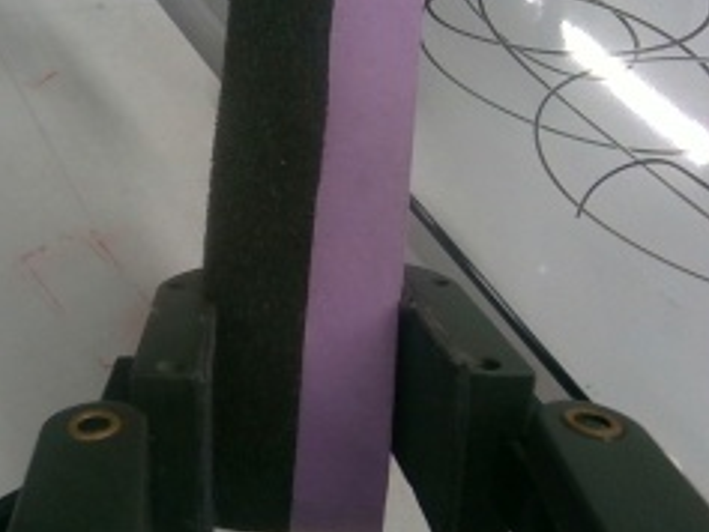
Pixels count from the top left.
<question>Is the surface at (177, 333) in excess of 0.039 m from the lens? (Y/N)</question>
<answer>Y</answer>
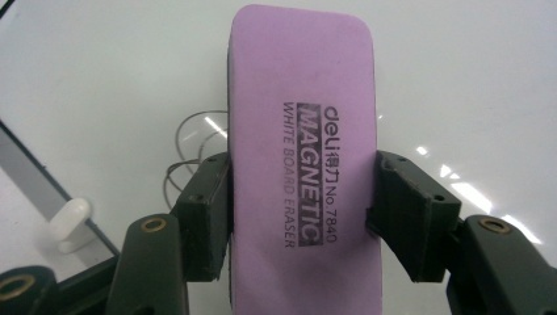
<question>Is the surface at (34, 260) in excess of 0.3 m from the lens? (Y/N)</question>
<answer>N</answer>
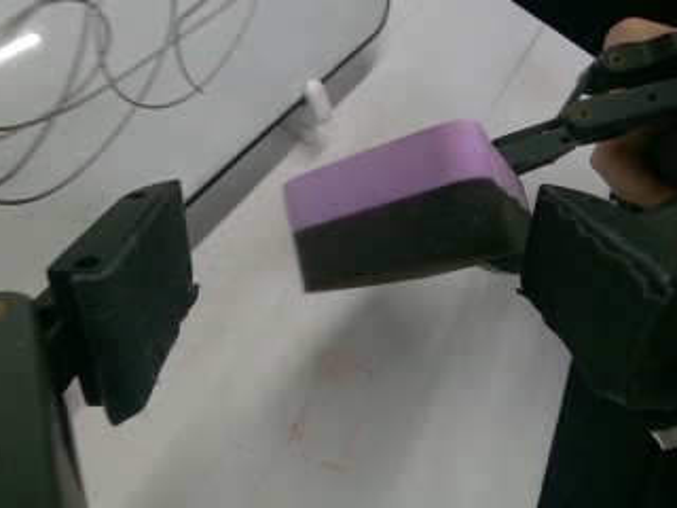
<question>Is the surface at (508, 437) in excess of 0.12 m from the lens? (Y/N)</question>
<answer>Y</answer>
